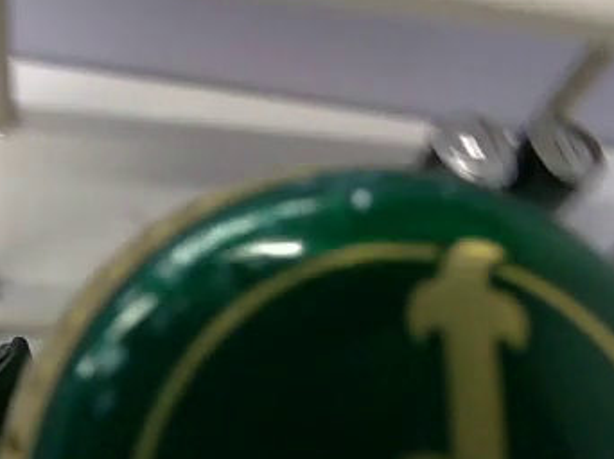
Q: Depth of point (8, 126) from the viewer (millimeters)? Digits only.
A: 542
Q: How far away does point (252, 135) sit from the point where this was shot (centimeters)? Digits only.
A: 62.7
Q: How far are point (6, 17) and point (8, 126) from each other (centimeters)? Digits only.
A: 10.2
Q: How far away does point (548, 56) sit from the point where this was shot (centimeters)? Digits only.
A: 74.4
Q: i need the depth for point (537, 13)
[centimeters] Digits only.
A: 31.9
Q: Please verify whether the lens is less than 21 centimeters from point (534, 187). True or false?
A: false
